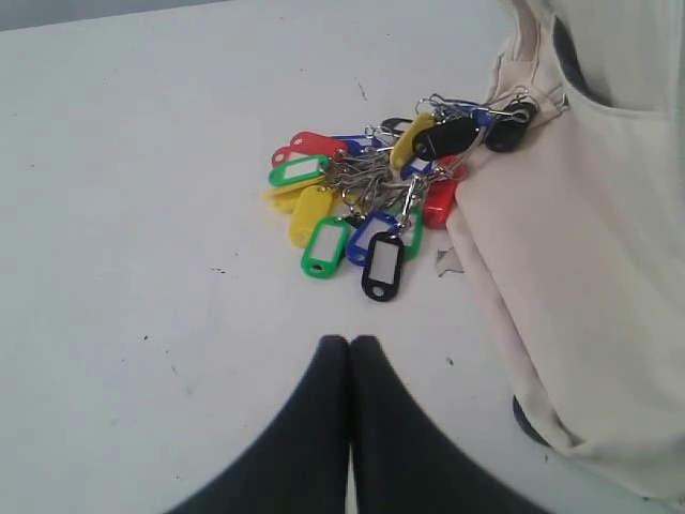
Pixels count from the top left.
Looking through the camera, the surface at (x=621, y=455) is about 21.1 centimetres away.
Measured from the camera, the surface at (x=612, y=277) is 25.0 centimetres away.
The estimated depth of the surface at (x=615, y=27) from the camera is 18.5 centimetres.
